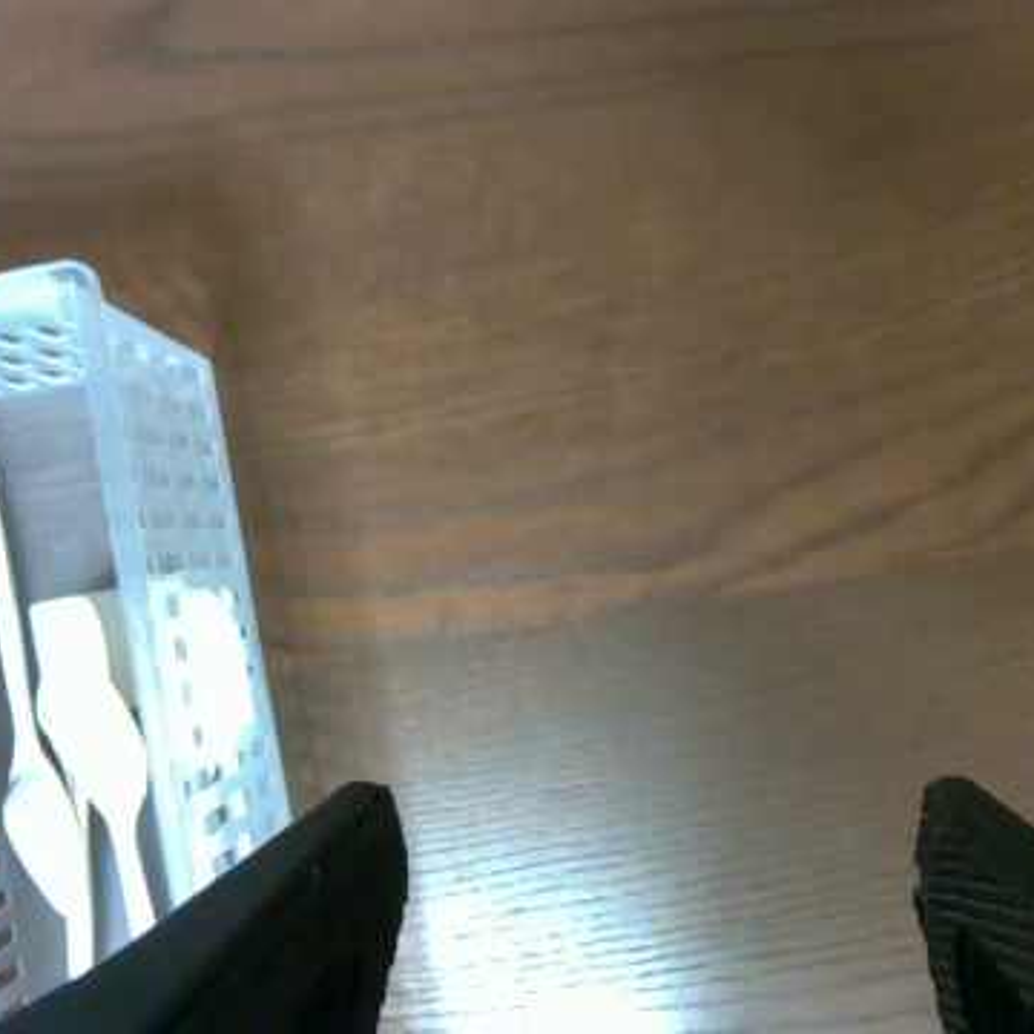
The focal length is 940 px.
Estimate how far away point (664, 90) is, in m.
0.351
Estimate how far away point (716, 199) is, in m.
0.350
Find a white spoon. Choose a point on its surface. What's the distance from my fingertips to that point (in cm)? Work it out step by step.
Where the fingertips would meet: pixel (641, 855), depth: about 9.5 cm
White spoon: pixel (87, 719), depth: about 33.6 cm
Forward = object depth - fingertip depth = 33.6 - 9.5 = 24.1 cm
Right of the fingertips: about -20.2 cm
Down from the fingertips: about 4.0 cm
Straight-line distance = sqrt(forward^2 + right^2 + down^2) = sqrt(24.1^2 + (-20.2)^2 + 4.0^2) = 31.7 cm
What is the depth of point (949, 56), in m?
0.349
